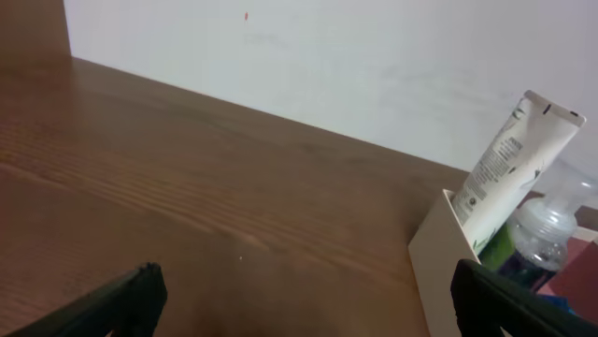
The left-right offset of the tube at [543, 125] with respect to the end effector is 199 millimetres to the right.
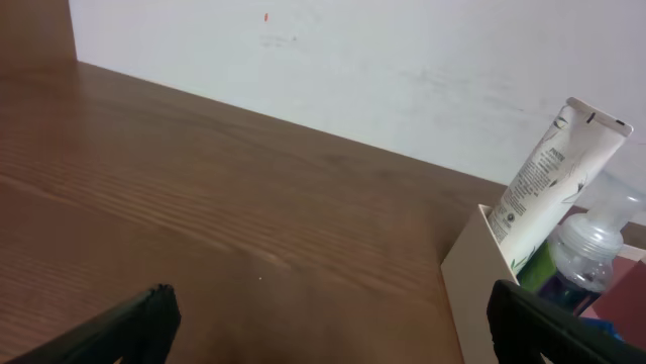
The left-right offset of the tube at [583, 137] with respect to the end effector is 199 millimetres to the right.
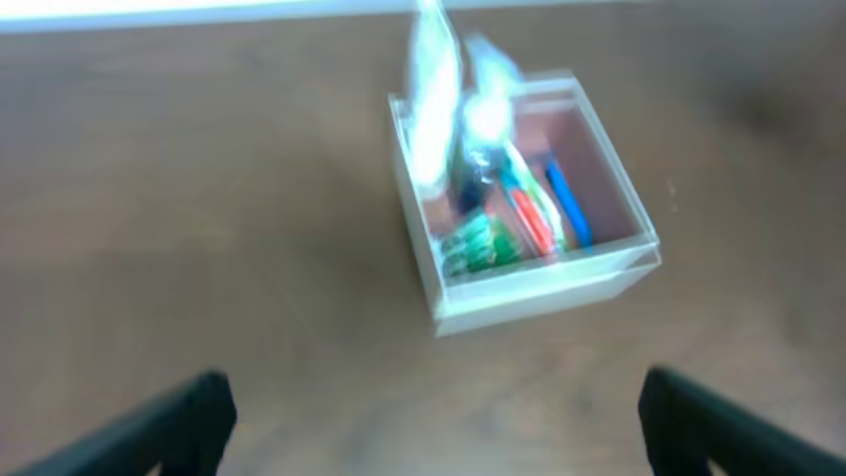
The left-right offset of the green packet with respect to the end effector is 52 millimetres to the right.
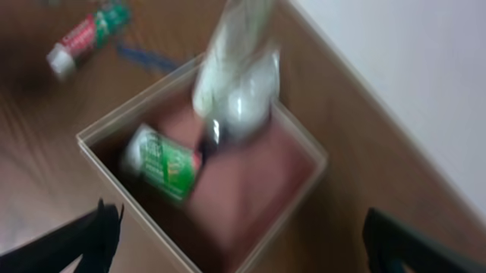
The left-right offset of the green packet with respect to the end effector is 97 millimetres to the left.
